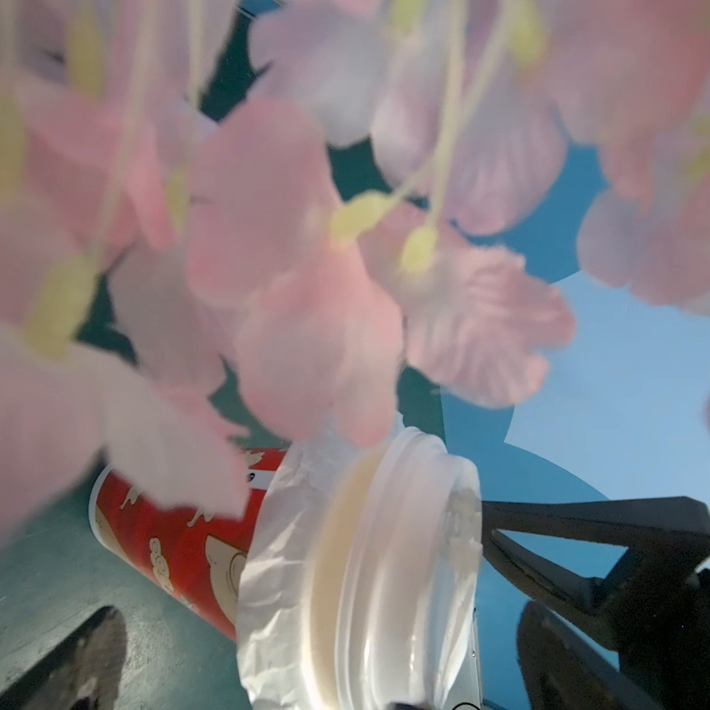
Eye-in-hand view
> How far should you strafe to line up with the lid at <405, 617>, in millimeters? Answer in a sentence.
Centering the tool tip on the lid at <405, 617> calls for a sideways translation of 21 millimeters right.
